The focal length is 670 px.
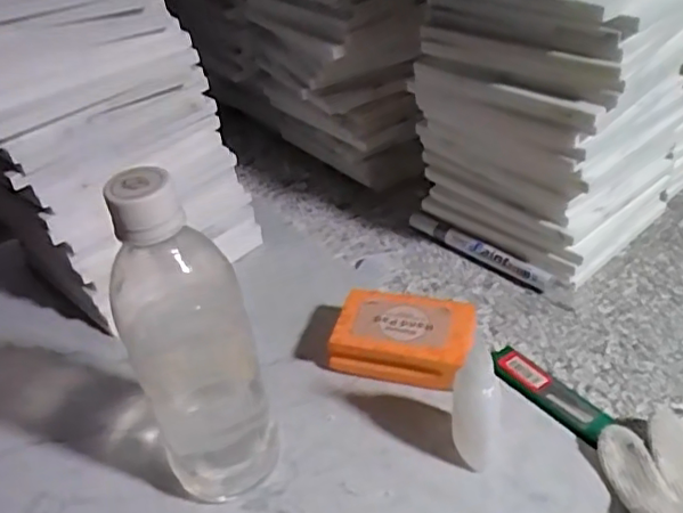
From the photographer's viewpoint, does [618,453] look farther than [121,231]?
Yes

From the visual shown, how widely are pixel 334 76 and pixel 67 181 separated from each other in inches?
9.54

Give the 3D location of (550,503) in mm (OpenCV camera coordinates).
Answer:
(118, 140, 381)

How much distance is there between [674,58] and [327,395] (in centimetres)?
34.7

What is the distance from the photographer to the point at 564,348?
0.485 m

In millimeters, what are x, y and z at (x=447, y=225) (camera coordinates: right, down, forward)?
(93, -28, 586)

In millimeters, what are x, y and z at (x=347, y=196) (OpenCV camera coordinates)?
(6, -60, 671)

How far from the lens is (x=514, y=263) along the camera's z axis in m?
0.541

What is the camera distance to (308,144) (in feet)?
2.329

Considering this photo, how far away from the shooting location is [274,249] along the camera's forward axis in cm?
59.9

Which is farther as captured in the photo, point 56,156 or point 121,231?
point 56,156

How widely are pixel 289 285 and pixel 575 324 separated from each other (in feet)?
0.744

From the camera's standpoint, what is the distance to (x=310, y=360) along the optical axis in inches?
18.99

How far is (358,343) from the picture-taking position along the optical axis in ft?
1.481

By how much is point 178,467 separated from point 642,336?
0.334 metres

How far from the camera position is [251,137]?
772 mm

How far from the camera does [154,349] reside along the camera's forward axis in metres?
0.342

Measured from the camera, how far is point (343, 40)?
21.53 inches

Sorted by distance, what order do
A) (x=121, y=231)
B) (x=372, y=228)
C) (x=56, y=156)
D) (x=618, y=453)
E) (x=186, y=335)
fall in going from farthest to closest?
1. (x=372, y=228)
2. (x=56, y=156)
3. (x=618, y=453)
4. (x=186, y=335)
5. (x=121, y=231)

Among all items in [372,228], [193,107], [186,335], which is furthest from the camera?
[372,228]

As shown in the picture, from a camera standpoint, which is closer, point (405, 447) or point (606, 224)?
point (405, 447)

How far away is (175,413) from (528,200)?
30.4 cm

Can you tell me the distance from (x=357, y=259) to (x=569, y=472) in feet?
0.845
